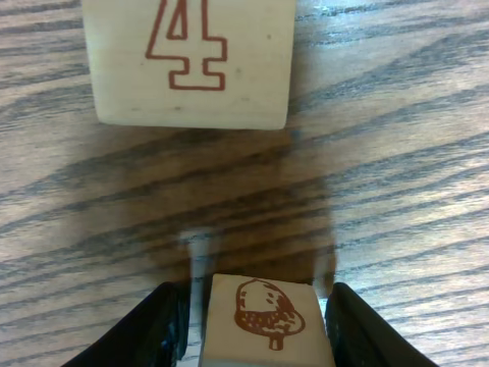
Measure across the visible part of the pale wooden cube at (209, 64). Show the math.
Actual span ≈ 3.0 cm
Opposite edges: (90, 64), (290, 64)
Span in pixels = 290 - 90 = 200 px
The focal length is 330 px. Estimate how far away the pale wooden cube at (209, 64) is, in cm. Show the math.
Distance from the camera = focal length * actual span / span in pixels = 330 * 3.0 / 200 = 5.0 cm
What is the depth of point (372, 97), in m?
0.08
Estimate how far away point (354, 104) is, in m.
0.08
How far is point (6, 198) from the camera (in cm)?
9.2
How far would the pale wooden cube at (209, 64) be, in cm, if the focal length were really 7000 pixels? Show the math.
Distance from the camera = focal length * actual span / span in pixels = 7000 * 3.0 / 200 = 105.0 cm
